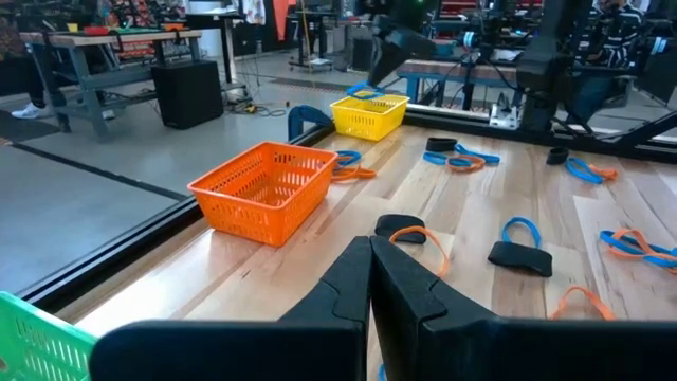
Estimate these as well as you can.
Question: If I want the fingers aimed exactly at the green basket @ (46,347), how do I shift them without going forward?
A) left: 0.191 m, down: 0.105 m B) right: 0.191 m, up: 0.105 m C) left: 0.191 m, up: 0.105 m D) right: 0.191 m, down: 0.105 m
Answer: A) left: 0.191 m, down: 0.105 m

Question: Which way is the orange basket @ (243,201) from the fingertips, left or right, and how far?
A) right: 0.103 m B) left: 0.103 m
Answer: B) left: 0.103 m

